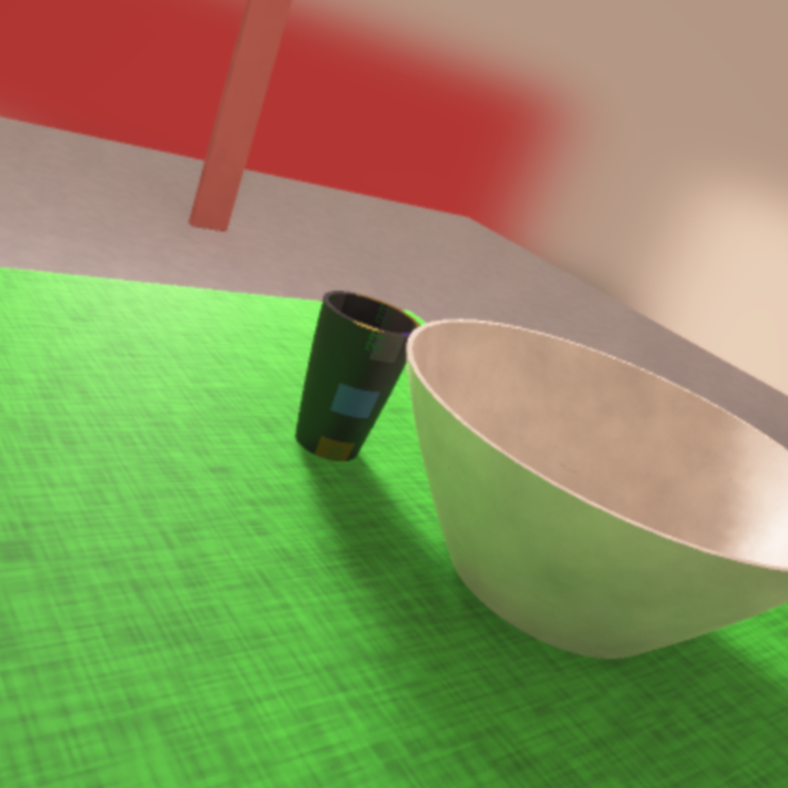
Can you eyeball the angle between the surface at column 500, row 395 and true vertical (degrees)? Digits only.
30
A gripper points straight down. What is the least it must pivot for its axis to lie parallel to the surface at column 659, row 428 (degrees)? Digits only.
28
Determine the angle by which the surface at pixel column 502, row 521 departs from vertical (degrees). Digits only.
30
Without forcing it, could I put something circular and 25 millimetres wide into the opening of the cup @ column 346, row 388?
yep
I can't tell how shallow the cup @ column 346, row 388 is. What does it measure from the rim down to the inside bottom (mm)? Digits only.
84
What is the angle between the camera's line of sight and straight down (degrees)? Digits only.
69
